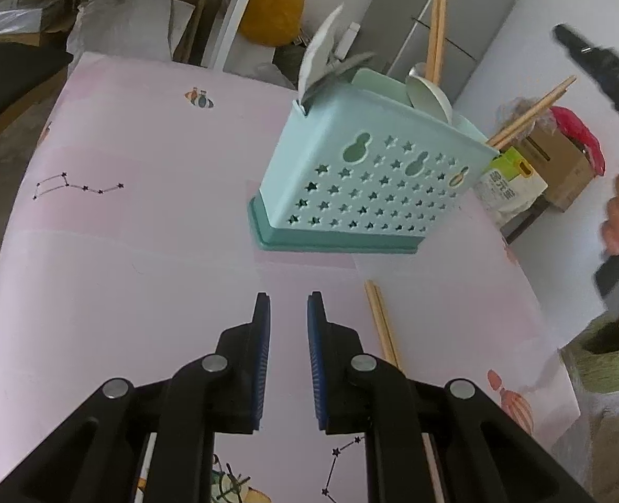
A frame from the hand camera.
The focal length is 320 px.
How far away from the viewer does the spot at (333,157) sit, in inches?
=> Estimated at 7.8 in.
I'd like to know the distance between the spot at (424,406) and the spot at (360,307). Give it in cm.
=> Just about 18.5 cm.
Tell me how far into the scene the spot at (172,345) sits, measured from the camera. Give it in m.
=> Roughly 0.173 m.
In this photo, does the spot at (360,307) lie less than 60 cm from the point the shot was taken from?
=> yes
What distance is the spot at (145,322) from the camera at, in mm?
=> 173 mm, roughly.
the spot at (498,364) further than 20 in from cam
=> no
